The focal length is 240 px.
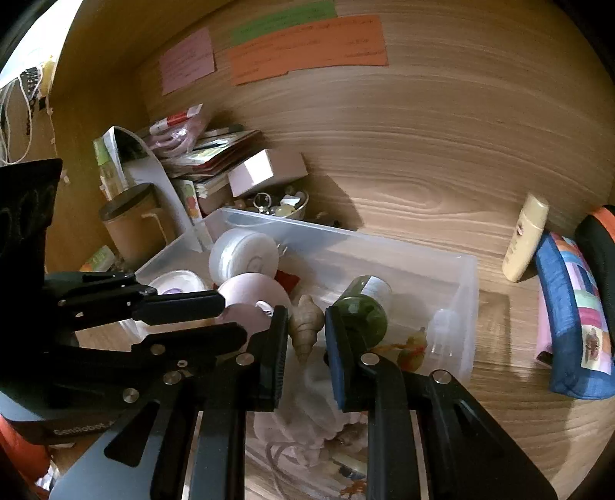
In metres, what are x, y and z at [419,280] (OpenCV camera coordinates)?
(0.092, 0.019, 0.173)

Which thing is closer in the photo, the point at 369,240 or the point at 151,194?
the point at 369,240

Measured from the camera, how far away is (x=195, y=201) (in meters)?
0.274

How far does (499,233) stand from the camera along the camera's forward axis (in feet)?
0.706

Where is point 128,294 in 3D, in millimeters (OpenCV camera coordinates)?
(-107, 23, 115)

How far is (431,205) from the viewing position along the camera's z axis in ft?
0.816

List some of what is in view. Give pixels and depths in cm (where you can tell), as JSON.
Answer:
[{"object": "lotion tube", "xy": [525, 239]}, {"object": "spiral seashell", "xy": [306, 327], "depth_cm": 11.9}, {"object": "white carton", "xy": [265, 173], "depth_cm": 24.5}, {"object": "green glass bottle", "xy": [363, 312]}, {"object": "brown mug", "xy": [131, 227], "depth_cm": 24.9}, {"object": "white tape roll", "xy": [246, 256], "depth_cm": 20.0}]

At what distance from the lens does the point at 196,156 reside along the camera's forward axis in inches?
9.54

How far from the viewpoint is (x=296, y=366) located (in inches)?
4.73

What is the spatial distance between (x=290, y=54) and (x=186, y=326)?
11.74 inches

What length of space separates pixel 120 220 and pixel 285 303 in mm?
244

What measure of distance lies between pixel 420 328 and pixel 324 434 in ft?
0.408

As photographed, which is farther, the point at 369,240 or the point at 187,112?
the point at 187,112

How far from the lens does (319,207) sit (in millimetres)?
326

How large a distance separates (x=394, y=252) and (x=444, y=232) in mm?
139

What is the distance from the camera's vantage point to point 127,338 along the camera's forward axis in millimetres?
211

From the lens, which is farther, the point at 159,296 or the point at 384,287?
the point at 384,287

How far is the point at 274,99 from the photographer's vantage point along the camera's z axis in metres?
0.255
